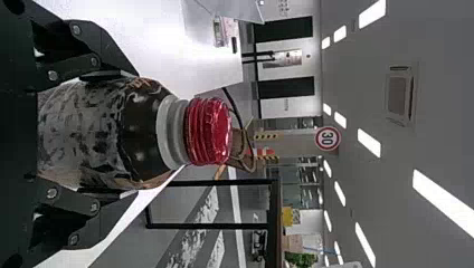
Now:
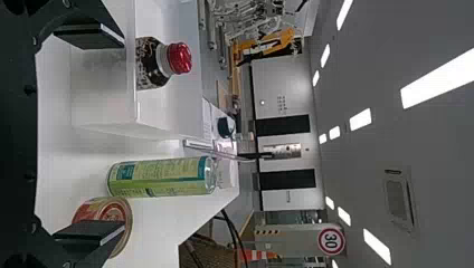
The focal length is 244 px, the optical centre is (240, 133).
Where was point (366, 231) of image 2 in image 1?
[360, 131]
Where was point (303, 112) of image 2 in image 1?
[306, 13]
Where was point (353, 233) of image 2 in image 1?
[348, 134]
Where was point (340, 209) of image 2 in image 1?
[337, 114]
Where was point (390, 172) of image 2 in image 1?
[396, 69]
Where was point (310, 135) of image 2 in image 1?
[312, 40]
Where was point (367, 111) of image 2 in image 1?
[380, 2]
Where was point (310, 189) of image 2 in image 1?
[308, 97]
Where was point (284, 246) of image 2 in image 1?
[282, 147]
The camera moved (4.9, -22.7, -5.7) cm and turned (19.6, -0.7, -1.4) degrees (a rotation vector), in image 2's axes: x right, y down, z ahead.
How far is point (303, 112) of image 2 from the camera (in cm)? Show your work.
In image 1: (306, 13)
Lens distortion: small
With the camera's turn undone = (306, 13) rotated by (-19.6, 0.7, 1.4) degrees = (304, 106)
Disparity in y = 106 - 112 = -6 px, too small to triangulate
Depth by eye ~ 777.8 cm
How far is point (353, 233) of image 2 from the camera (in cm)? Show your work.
In image 1: (348, 134)
Lens distortion: small
With the camera's turn undone = (348, 134) rotated by (-19.6, 0.7, 1.4) degrees = (358, 224)
Disparity in y = 224 - 233 = -9 px, too small to triangulate
Depth by eye ~ 502.1 cm
